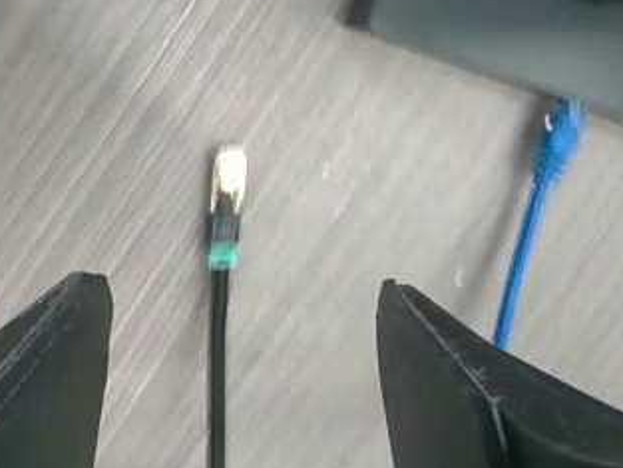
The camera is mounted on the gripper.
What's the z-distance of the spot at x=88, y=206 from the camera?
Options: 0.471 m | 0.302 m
0.302 m

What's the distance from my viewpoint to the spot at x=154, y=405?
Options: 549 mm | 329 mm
329 mm

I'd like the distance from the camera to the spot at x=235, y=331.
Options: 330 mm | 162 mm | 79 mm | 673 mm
330 mm

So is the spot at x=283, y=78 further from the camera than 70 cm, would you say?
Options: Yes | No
No

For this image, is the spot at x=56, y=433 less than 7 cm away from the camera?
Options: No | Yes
No

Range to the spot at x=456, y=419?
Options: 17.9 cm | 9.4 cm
9.4 cm

